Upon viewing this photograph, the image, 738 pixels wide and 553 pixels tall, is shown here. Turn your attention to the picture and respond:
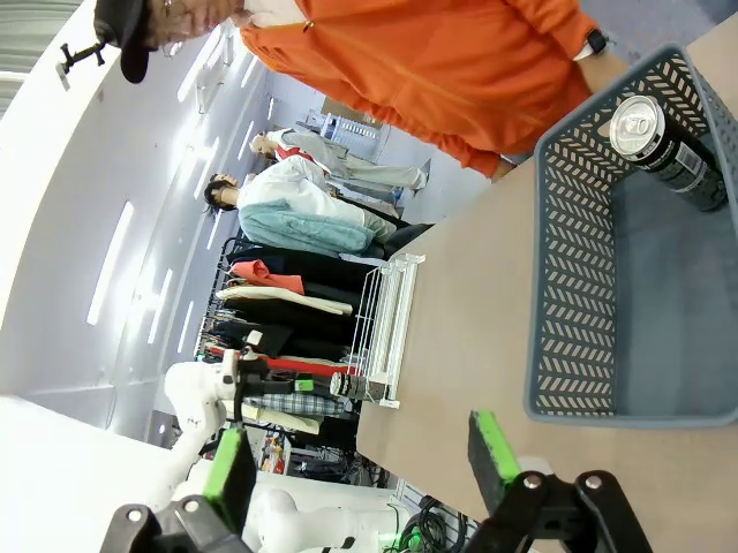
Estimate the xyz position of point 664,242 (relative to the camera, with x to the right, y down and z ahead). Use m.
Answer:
(0.371, -0.058, 0.422)

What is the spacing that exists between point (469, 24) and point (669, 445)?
62.1 cm

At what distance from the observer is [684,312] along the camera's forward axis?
0.369 meters

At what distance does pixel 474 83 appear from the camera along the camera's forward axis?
23.76 inches

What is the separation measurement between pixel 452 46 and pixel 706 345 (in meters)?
0.536

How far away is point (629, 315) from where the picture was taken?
1.517ft

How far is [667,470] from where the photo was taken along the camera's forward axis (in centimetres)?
33.0

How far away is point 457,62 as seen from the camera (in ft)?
1.901

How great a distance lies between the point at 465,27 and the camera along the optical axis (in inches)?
21.24

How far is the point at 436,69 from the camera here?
595 millimetres

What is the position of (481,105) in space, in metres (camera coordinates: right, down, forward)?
(0.196, -0.304, 0.631)

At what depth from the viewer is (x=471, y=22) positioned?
53.2cm

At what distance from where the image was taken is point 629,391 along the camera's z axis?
0.433m

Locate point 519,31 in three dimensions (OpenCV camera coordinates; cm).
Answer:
(23.9, -39.4, 52.7)

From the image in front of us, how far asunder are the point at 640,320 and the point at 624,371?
6.7 cm
